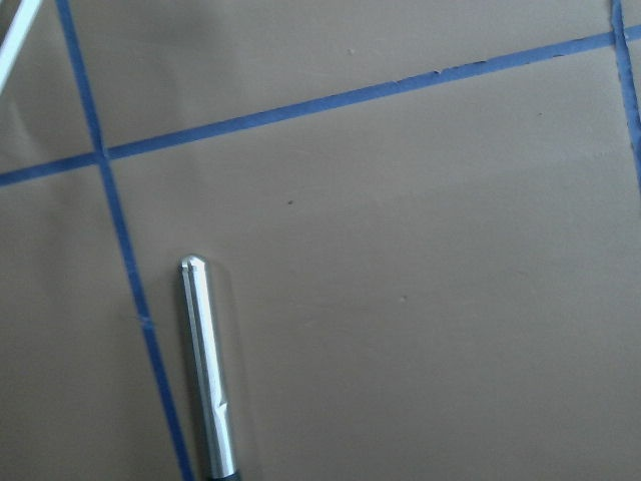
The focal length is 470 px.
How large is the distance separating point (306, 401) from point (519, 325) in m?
0.177

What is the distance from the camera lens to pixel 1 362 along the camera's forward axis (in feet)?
1.242

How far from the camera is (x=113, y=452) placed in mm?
382

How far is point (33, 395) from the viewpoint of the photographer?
380 millimetres

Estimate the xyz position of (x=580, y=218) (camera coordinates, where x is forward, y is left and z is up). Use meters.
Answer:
(0.354, -0.197, 0.018)

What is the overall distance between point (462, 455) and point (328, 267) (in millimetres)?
186

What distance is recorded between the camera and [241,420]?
375 millimetres

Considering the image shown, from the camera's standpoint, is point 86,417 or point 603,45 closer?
point 603,45

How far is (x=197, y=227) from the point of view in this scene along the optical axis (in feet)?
1.194

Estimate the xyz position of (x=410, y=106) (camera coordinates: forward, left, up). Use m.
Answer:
(0.351, -0.067, 0.103)

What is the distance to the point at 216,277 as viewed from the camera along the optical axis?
1.201 feet

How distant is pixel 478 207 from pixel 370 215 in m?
0.082

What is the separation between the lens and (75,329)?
374 millimetres

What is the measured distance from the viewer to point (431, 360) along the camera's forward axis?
36.7 cm

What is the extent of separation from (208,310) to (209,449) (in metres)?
0.113

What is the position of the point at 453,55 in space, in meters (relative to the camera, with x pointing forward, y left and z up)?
(0.347, -0.098, 0.140)

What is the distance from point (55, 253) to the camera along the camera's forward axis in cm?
37.0

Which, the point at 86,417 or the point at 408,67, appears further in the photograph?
the point at 86,417

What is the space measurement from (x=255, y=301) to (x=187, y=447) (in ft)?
0.440

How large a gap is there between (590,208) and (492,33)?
15.1 centimetres

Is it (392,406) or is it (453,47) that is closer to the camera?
(453,47)
